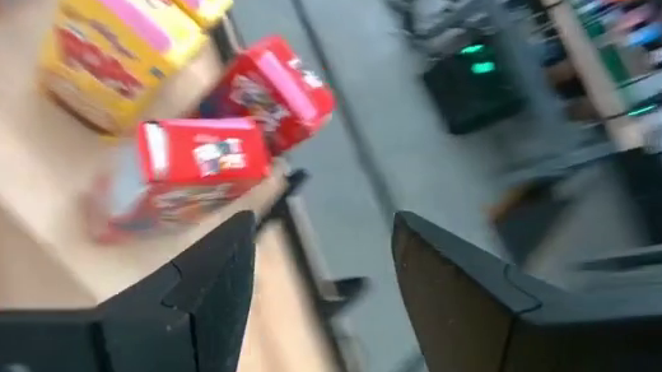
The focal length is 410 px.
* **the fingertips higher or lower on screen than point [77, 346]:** higher
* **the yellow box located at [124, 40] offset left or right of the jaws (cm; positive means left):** +10
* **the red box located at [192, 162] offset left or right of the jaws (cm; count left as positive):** +6
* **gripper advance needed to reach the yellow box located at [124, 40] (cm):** 15
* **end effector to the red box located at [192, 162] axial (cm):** 11
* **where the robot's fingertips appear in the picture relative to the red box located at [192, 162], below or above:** below
